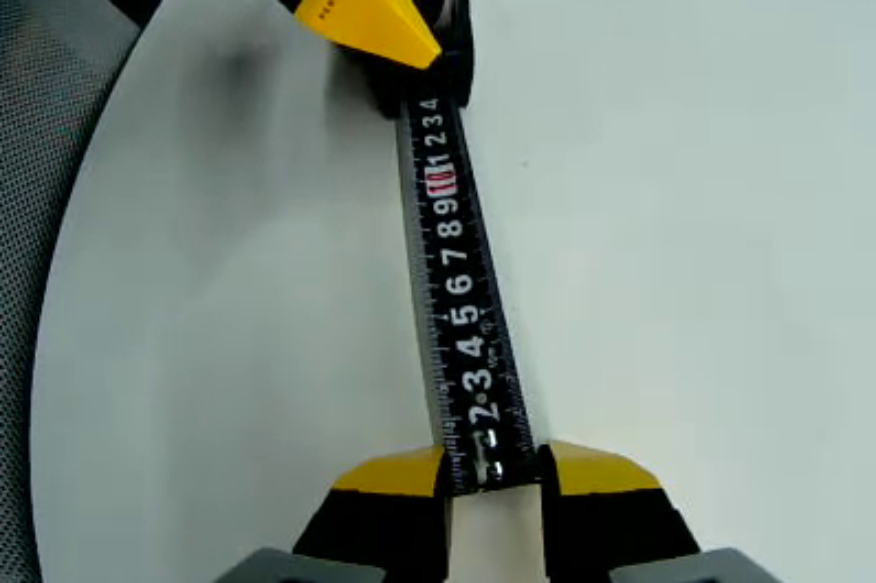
Q: the tape measure, width
A: approx. 24 mm
Q: I want to know how far the tape measure is from the camera.
A: approx. 128 mm
